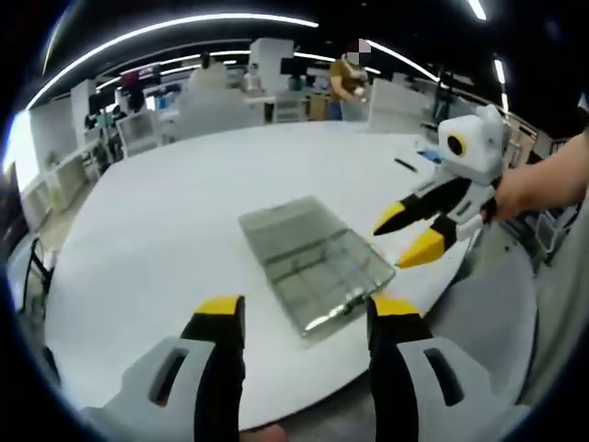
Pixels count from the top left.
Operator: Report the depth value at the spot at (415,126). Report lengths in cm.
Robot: roughly 133.0 centimeters
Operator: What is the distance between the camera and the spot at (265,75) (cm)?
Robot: roughly 375.0 centimeters
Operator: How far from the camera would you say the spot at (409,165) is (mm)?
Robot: roughly 707 millimeters
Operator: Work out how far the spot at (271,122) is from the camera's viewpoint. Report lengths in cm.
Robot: roughly 286.8 centimeters
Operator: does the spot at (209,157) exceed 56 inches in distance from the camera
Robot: no
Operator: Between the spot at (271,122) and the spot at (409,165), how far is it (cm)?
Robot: roughly 267.4 centimeters
